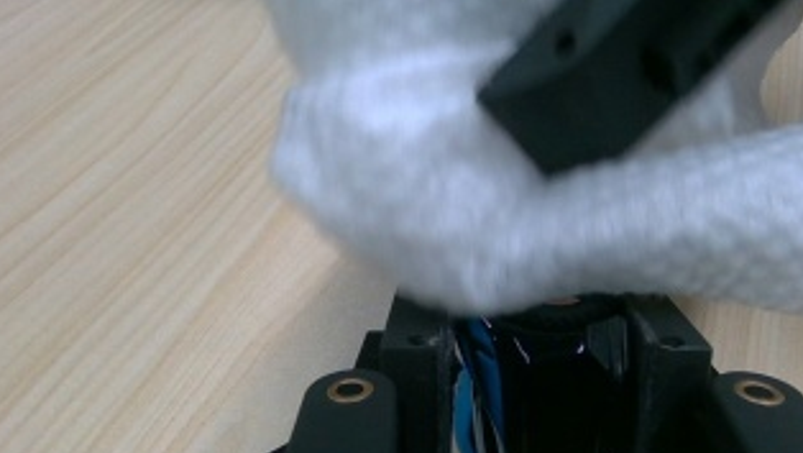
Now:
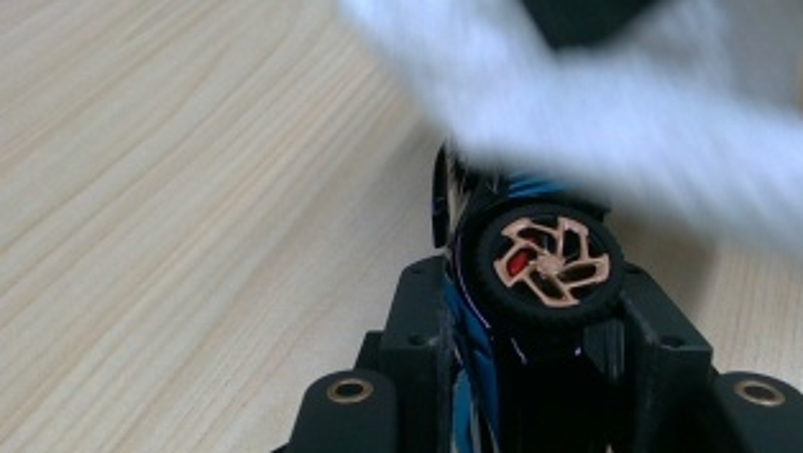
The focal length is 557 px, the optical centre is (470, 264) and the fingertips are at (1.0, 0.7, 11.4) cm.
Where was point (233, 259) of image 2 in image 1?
[197, 272]
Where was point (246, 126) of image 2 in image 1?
[210, 138]
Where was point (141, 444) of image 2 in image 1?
[120, 441]
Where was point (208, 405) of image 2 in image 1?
[185, 404]
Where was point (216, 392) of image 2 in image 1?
[192, 392]
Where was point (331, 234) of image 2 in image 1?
[292, 247]
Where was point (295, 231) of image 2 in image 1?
[257, 245]
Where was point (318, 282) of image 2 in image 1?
[280, 296]
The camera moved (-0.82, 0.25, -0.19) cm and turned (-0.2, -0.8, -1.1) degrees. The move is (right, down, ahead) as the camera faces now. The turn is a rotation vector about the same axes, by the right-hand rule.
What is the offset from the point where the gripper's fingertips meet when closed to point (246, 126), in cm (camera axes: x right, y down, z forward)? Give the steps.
Same point in image 1: (210, 138)
Lens distortion: small
With the camera's turn undone = (210, 138) rotated by (0.2, 0.8, 1.1) degrees = (222, 132)
Shift in x = 222 - 246 = -24 px
Pixels from centre = 222 - 470 = -248 px
Depth = (focal length * move right - pixels from centre * move ahead) / shift = (557 * (-0.82) - (-248) * (-0.19)) / (-24) = (-456.74 - 47.12) / (-24) = -503.86 / (-24) = 21.0 cm
Right of the camera = (x - centre x) * depth / focal length = (246 - 470) * 21.0 / 557 = -8.4 cm
Down from the camera = (y - centre y) * depth / focal length = (126 - 264) * 21.0 / 557 = -5.2 cm
Offset = (right, down, depth) - fingertips = (-8.4, -5.2, 21.0) - (1.0, 0.7, 11.4) = (-9.4, -5.9, 9.6) cm
Would closing now pinch that exact spot? no
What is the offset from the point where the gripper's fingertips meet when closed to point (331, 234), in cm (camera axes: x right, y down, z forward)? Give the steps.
Same point in image 1: (292, 247)
Lens distortion: small
With the camera's turn undone = (292, 247) rotated by (0.2, 0.8, 1.1) degrees = (301, 242)
Shift in x = 301 - 331 = -30 px
Pixels from centre = 301 - 470 = -169 px
Depth = (focal length * move right - pixels from centre * move ahead) / shift = (557 * (-0.82) - (-169) * (-0.19)) / (-30) = (-456.74 - 32.11) / (-30) = -488.85 / (-30) = 16.3 cm
Right of the camera = (x - centre x) * depth / focal length = (331 - 470) * 16.3 / 557 = -4.1 cm
Down from the camera = (y - centre y) * depth / focal length = (234 - 264) * 16.3 / 557 = -0.9 cm
Offset = (right, down, depth) - fingertips = (-4.1, -0.9, 16.3) - (1.0, 0.7, 11.4) = (-5.1, -1.6, 4.9) cm
Would closing now pinch that exact spot? no
